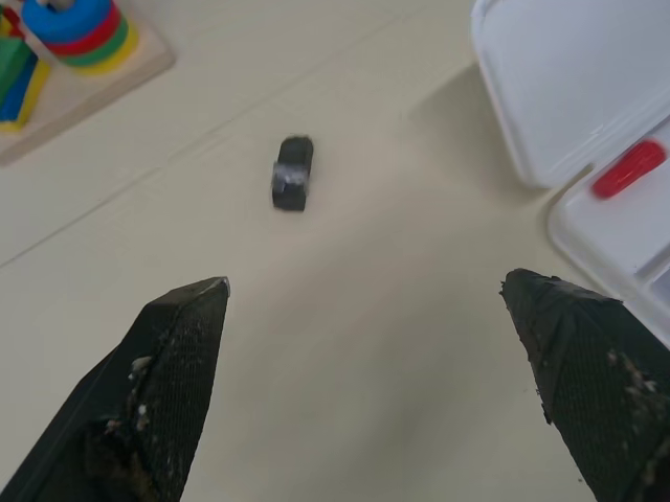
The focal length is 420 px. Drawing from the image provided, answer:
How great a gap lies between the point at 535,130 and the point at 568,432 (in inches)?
5.69

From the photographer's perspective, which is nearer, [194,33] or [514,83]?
[514,83]

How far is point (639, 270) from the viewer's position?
18.3cm

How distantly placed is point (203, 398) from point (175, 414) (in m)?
0.013

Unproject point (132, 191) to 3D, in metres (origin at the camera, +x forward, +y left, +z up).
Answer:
(0.246, 0.122, 0.038)

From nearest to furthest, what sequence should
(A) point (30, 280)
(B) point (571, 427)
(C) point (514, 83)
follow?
(B) point (571, 427)
(C) point (514, 83)
(A) point (30, 280)

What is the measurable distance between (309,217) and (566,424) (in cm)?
16.3

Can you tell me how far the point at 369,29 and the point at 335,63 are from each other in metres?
0.035

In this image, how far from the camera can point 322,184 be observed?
226 millimetres

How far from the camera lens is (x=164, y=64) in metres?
0.270

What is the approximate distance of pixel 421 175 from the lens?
0.716 feet

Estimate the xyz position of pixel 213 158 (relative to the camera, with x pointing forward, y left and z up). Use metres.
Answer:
(0.246, 0.074, 0.057)

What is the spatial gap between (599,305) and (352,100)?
0.204 m

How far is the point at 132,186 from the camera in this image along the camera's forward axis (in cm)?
24.8

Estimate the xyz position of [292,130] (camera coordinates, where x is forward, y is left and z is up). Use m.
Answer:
(0.244, 0.026, 0.074)

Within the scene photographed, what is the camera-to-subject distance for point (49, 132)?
0.260m

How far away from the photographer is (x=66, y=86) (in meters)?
0.264

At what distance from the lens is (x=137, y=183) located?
248 mm

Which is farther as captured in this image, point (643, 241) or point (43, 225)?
point (43, 225)

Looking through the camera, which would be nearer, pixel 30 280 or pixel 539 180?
pixel 539 180

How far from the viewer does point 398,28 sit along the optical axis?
0.264m

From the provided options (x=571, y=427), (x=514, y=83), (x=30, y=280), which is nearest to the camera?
(x=571, y=427)

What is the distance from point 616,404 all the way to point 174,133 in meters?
0.262
